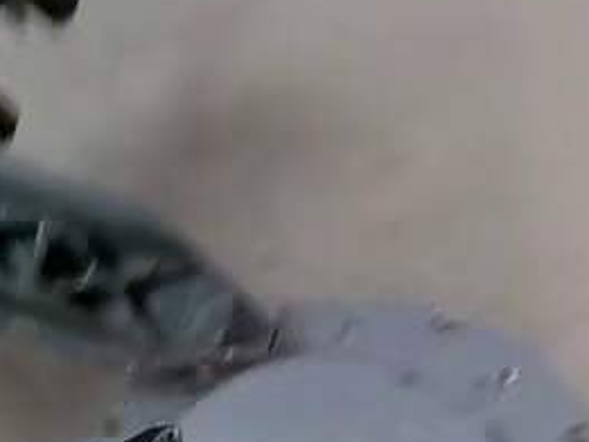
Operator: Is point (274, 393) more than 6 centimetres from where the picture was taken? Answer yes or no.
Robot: yes
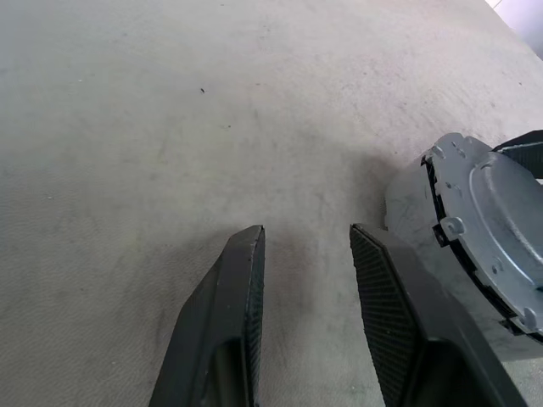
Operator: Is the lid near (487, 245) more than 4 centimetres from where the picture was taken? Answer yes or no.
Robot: yes
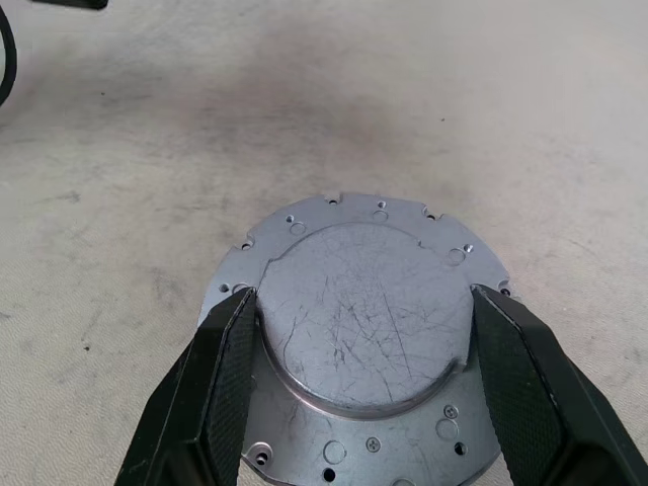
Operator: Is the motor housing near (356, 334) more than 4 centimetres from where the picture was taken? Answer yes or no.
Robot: yes
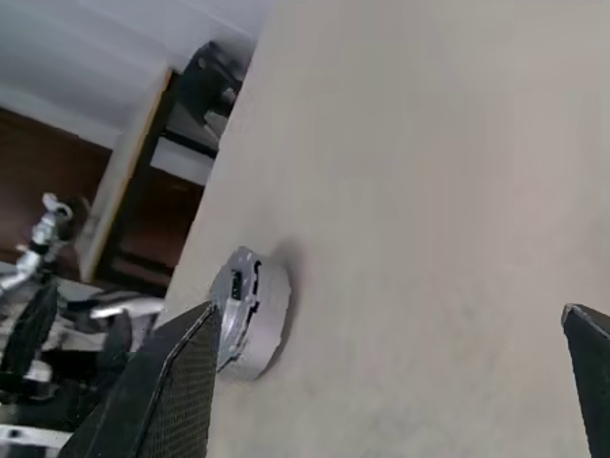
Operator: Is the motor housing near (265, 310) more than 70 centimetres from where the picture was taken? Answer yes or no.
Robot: no
